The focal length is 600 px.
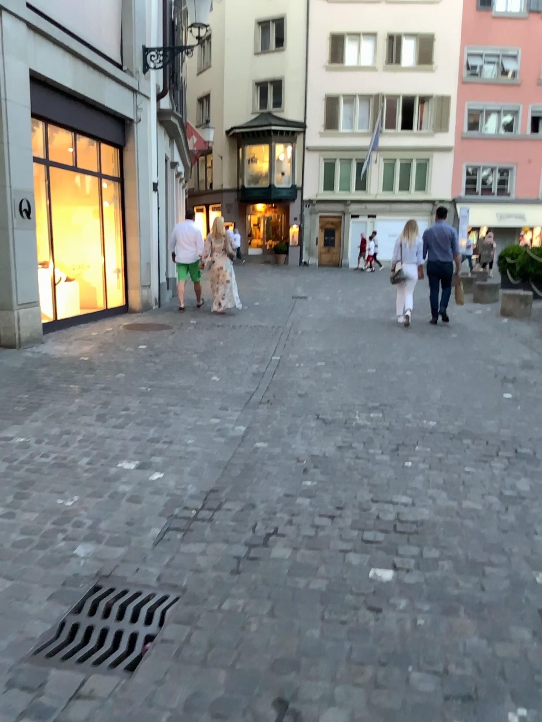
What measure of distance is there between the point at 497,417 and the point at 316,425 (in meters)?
1.36

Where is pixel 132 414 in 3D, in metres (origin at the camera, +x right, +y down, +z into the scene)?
(-1.02, 0.46, 4.46)

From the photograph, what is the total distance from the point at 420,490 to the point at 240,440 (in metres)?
1.31

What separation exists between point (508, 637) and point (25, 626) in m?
1.66

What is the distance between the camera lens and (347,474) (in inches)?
134

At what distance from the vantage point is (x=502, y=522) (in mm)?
2814

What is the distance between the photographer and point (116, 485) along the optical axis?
10.7ft

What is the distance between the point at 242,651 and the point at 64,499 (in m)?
1.47

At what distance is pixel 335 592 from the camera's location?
7.47 feet

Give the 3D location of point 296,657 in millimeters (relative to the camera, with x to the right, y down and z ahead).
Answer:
(86, 981, 1929)

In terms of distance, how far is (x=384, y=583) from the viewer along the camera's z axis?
2.32m

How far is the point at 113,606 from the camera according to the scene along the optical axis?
7.37ft

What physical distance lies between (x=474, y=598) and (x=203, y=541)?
1.16 m

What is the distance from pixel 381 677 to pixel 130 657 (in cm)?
81

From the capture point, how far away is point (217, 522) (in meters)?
2.87

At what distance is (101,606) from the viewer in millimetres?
2246

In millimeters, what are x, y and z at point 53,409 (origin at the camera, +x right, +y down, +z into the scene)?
(-1618, 419, 4477)

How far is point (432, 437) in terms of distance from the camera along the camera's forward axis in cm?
402
